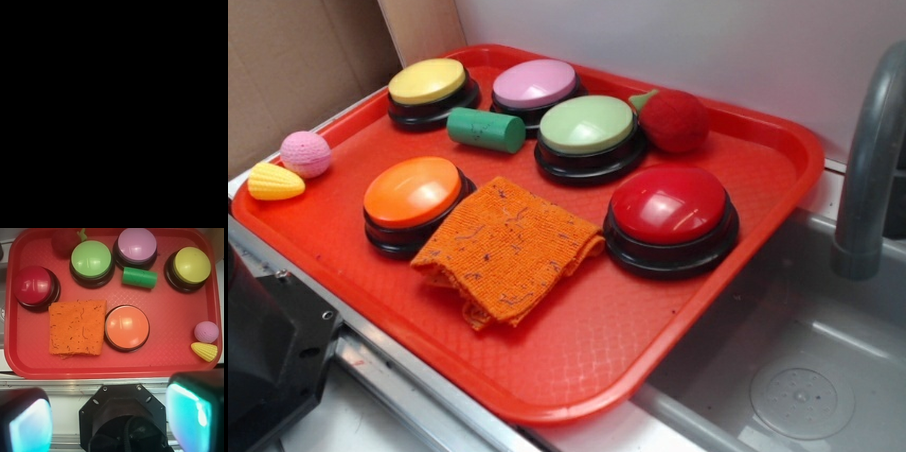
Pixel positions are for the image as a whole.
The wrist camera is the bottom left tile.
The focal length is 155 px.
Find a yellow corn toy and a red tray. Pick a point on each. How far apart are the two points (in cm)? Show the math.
Yellow corn toy: at (204, 351), depth ≈ 27.3 cm
Red tray: at (165, 358), depth ≈ 29.3 cm
Difference in the image plane ≈ 6.8 cm
Depth difference = 29.3 - 27.3 = 2.0 cm
Straight-line distance = sqrt(difference in the image plane^2 + depth difference^2) = sqrt(6.8^2 + 2.0^2) = 7.1 cm
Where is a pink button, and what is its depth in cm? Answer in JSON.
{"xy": [137, 244], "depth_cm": 26.4}
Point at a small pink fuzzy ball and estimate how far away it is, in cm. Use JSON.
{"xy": [207, 332], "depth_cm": 26.5}
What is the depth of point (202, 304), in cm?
29.9
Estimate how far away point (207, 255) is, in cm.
29.0
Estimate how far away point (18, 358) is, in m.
0.294
